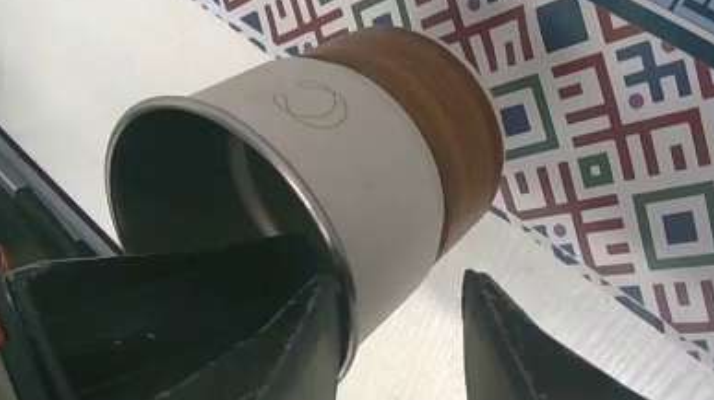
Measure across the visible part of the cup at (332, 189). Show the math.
True size ~ 6.5 cm
Opposite edges: (215, 86), (425, 271)
Size in the image = sqrt((425 - 215)**2 + (271 - 86)**2) = 280 px
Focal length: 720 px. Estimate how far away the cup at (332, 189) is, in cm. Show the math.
Distance from the camera = focal length * true size / size in the image = 720 * 6.5 / 280 = 16.7 cm
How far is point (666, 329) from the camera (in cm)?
23.2
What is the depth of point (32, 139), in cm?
46.2
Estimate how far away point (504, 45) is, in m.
0.23
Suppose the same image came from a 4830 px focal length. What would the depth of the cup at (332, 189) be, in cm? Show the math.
Distance from the camera = focal length * true size / size in the image = 4830 * 6.5 / 280 = 112.1 cm
